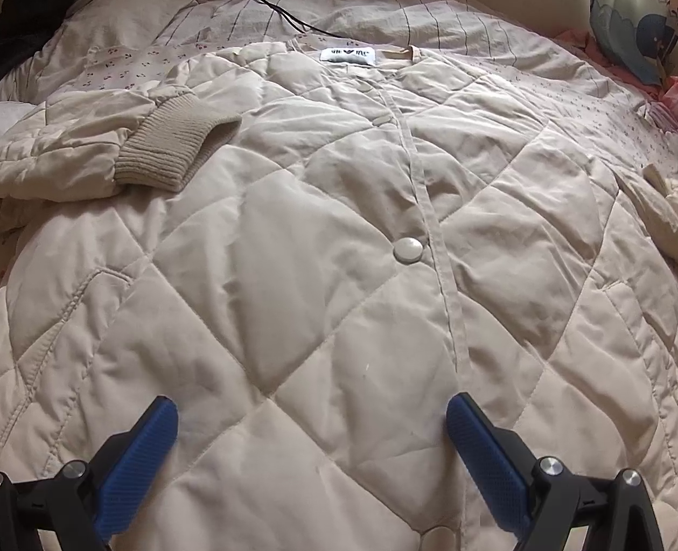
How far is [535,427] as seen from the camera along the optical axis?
121 millimetres

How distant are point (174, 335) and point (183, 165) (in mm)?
111

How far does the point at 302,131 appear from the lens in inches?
8.79

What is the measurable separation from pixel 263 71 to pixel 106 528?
0.367 m

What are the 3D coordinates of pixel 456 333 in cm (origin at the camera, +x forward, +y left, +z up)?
(14.2, -5.4, -2.5)

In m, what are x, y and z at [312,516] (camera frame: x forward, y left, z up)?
(0.086, 0.007, -0.077)

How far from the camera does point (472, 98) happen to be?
29.6cm

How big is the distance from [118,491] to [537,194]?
27.8cm

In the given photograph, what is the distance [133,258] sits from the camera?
144mm

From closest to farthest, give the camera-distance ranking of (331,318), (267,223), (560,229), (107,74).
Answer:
1. (331,318)
2. (267,223)
3. (560,229)
4. (107,74)

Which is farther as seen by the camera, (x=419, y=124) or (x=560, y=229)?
(x=419, y=124)

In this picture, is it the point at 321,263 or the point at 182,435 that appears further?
the point at 321,263

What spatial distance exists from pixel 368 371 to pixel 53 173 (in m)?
0.220

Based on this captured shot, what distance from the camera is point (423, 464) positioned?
104 millimetres

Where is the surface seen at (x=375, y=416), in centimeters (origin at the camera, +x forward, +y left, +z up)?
(11.3, -1.4, -5.1)

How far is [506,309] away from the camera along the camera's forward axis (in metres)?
0.153

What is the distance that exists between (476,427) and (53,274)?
0.208 m

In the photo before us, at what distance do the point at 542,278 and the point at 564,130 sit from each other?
0.959ft

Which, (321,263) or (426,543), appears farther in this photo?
(321,263)

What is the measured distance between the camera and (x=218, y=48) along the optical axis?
399 mm

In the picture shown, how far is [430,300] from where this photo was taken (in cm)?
15.1

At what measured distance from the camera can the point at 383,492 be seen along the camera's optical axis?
95 mm

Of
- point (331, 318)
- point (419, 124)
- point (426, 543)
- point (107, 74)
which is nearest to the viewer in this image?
point (426, 543)
